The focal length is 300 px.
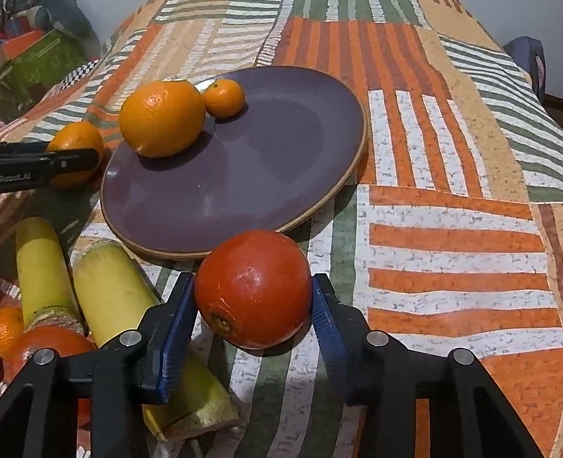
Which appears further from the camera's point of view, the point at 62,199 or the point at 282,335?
the point at 62,199

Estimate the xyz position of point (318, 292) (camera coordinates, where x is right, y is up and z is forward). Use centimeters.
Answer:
(1.3, -2.3, 10.4)

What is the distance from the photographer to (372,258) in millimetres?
144

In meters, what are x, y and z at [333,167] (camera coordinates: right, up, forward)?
(0.029, 0.033, 0.159)

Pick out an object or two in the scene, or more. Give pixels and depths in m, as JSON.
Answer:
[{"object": "small mandarin", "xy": [225, 97], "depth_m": 0.214}, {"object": "red tomato", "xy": [252, 287], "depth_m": 0.097}, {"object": "purple plate", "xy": [259, 159], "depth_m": 0.191}, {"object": "orange", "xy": [78, 135], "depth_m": 0.199}]

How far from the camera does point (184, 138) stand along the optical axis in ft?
0.64

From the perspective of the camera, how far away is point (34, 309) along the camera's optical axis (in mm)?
113

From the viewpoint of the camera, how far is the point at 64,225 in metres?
0.19

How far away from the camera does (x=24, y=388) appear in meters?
0.04

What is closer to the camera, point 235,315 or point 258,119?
point 235,315

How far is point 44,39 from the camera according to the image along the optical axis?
87.4cm

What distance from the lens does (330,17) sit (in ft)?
1.06

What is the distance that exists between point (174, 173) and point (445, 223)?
178mm

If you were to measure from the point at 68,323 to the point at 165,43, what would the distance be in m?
0.37

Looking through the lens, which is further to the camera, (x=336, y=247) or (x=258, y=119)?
(x=258, y=119)

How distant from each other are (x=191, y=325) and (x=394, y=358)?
0.220ft

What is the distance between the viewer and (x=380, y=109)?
0.21 metres

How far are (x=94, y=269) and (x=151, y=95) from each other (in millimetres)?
126
